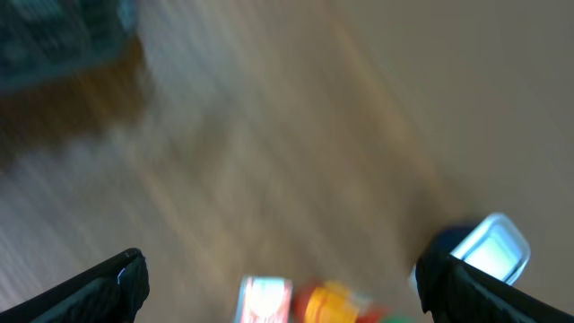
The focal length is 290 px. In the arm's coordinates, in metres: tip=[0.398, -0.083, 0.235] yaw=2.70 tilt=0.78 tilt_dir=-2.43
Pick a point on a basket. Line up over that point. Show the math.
Basket: pixel (63, 35)
Where the gripper would land: (199, 242)
Offset right in the picture ~ -0.138 m
Offset up in the picture ~ 0.174 m
Picture right, in the arm's axes = (cos(yaw), sin(yaw)) = (cos(2.70), sin(2.70)) = (-0.904, 0.427)
Picture up, in the arm's axes = (-sin(yaw), cos(yaw)) = (-0.427, -0.904)
Move = offset right * picture right + offset up * picture up = -0.138 * (-0.904, 0.427) + 0.174 * (-0.427, -0.904) = (0.050, -0.216) m
Goal = tip + move = (0.398, -0.083) + (0.050, -0.216) = (0.448, -0.299) m
Length of the move = sqrt(0.050**2 + (-0.216)**2) = 0.222 m
Lined up already (within 0.02 m)? 0.222 >= 0.02, so no
